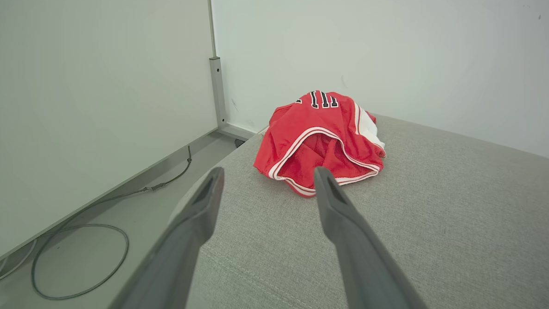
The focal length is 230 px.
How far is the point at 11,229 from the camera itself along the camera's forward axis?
0.47 metres

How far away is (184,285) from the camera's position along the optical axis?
0.07 m

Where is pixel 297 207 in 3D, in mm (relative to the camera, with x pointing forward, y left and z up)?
(300, -30, -69)

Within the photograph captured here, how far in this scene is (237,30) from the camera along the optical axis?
787mm

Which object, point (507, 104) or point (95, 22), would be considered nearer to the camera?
point (95, 22)

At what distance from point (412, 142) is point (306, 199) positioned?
24.4 centimetres

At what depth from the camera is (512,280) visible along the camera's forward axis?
0.736ft

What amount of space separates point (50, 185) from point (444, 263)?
2.558 ft

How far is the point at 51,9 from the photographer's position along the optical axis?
0.41m

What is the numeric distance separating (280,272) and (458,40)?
64.9 cm

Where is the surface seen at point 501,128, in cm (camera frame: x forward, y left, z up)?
(57.0, -57.1, 6.6)

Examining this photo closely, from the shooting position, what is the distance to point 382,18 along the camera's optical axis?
58.1 cm

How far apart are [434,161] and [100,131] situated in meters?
0.76

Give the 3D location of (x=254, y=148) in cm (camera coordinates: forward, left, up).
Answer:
(41.7, 3.7, 1.1)

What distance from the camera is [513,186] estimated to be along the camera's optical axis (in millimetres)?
318

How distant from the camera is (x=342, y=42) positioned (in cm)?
65.5

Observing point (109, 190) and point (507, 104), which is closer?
point (507, 104)

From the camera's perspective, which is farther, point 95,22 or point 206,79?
point 206,79

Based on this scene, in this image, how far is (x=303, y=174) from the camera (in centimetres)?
32.3

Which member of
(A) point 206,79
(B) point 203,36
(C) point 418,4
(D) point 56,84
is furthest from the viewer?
(A) point 206,79

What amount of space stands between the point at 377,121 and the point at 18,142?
0.77m

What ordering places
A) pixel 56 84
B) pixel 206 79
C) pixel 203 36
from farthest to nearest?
pixel 206 79 > pixel 203 36 > pixel 56 84

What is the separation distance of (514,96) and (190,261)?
0.77 m
